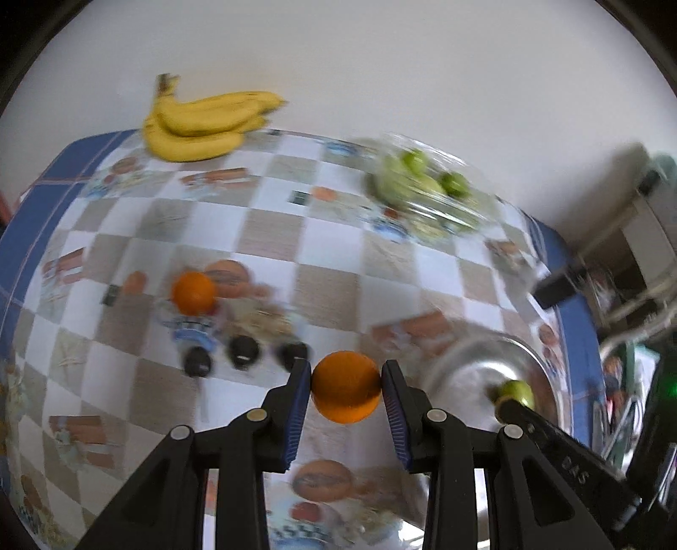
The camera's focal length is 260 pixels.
**Question:** What is the distance between the camera and the metal bowl near column 487, row 359? Report lengths in inches. Round it.
**Answer:** 10 in

**Question:** Judging by depth only, is point column 294, row 129 nearer to the viewer than point column 519, row 347?
**Answer:** no

**Question:** which is deeper the checkered tablecloth near column 271, row 229 or point column 327, row 170
**Answer:** point column 327, row 170

**Question:** Estimate depth: point column 231, row 227. Report lengths in inches. Round it.
**Answer:** 10 in

